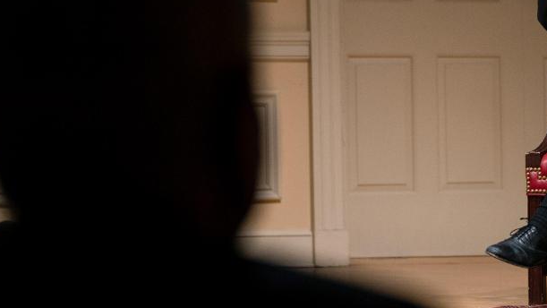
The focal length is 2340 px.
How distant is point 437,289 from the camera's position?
23.8 feet

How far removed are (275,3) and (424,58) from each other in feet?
2.59

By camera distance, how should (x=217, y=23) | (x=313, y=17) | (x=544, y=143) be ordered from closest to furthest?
(x=217, y=23)
(x=544, y=143)
(x=313, y=17)

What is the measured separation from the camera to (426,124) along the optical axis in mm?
10093

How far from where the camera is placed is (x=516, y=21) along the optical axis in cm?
1023

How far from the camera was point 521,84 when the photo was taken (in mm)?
10203

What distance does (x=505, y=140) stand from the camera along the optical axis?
10199mm

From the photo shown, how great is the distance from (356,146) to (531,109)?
2.65 feet

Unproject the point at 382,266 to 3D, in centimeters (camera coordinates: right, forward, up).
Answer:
(44, 939, -45)

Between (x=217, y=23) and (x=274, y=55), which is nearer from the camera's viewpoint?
(x=217, y=23)

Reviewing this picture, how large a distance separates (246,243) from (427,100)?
929 centimetres

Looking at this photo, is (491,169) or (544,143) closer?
(544,143)

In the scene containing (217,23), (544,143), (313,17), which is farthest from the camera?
(313,17)

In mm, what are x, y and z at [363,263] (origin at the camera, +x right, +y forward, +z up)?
(379, 9831, -460)

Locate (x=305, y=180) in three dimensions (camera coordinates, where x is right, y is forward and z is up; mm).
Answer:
(134, 9736, -110)

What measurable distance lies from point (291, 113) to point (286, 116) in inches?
0.9

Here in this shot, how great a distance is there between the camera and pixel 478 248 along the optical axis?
10.1m

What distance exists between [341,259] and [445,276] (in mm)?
1350

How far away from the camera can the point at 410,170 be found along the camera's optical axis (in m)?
10.1

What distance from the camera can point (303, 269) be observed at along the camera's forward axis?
0.90 meters

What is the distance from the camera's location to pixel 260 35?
81 centimetres

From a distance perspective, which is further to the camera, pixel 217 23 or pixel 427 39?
pixel 427 39
